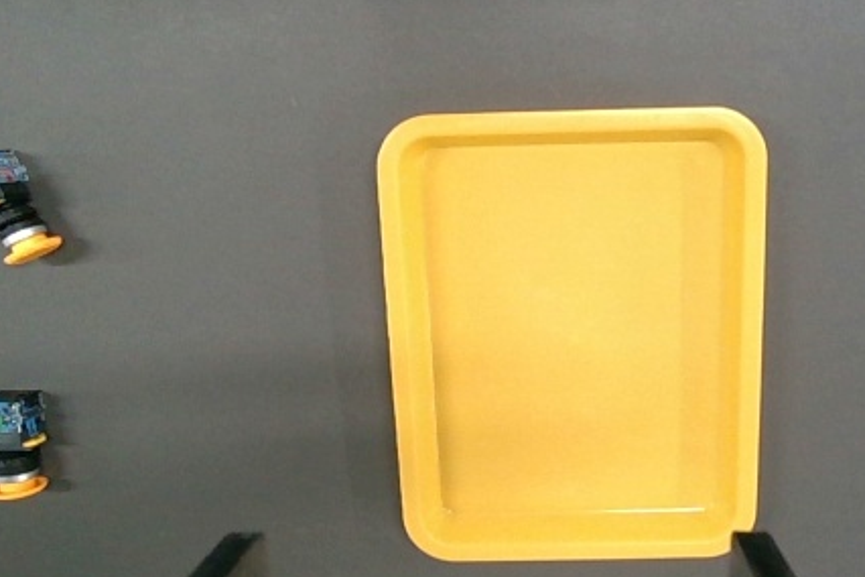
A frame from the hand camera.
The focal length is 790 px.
**Question:** I'm about to grab the yellow tray. How wide is it?
A. 66.4 centimeters
B. 41.6 centimeters
C. 16.4 centimeters
D. 26.1 centimeters
**Answer:** D.

